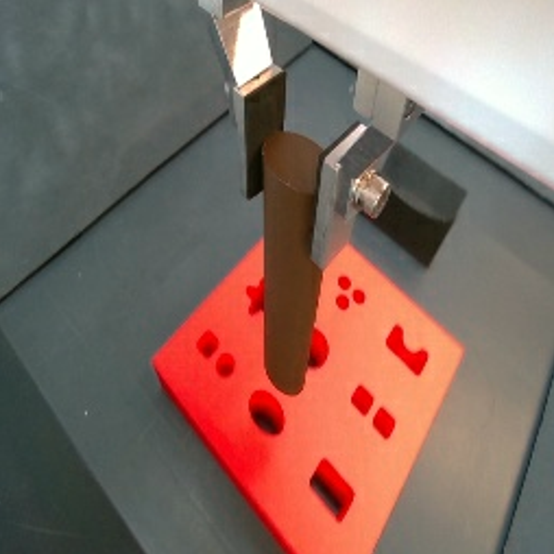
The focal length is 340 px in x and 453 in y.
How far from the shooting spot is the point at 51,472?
0.914ft

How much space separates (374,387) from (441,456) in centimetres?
10.3

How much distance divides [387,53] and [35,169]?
1.513 ft

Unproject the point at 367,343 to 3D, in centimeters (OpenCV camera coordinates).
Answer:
(9.4, 5.2, 35.5)

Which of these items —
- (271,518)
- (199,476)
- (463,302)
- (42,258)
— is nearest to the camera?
(271,518)

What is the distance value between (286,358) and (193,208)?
31.4 centimetres

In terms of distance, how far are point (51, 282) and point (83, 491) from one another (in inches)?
8.14

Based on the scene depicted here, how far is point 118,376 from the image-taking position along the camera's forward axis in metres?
0.366

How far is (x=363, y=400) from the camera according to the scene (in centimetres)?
34.3

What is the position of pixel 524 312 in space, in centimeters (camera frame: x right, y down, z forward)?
(32.4, 3.5, 44.9)

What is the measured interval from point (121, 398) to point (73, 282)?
0.136 m

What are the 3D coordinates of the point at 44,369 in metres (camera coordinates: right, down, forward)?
(-0.252, 0.076, 0.362)

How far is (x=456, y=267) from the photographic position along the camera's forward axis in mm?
474

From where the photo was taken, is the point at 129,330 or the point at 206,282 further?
the point at 206,282

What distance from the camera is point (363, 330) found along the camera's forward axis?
0.361m

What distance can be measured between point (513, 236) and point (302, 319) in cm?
47.0

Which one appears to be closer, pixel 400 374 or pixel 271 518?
pixel 271 518

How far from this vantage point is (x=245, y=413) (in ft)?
1.029

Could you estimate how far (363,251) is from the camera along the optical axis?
47.1 cm

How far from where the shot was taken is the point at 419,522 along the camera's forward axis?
331 millimetres

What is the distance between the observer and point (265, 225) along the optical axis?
0.517ft

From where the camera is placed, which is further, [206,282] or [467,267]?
[467,267]

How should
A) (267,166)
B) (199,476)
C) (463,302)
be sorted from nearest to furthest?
(267,166) < (199,476) < (463,302)
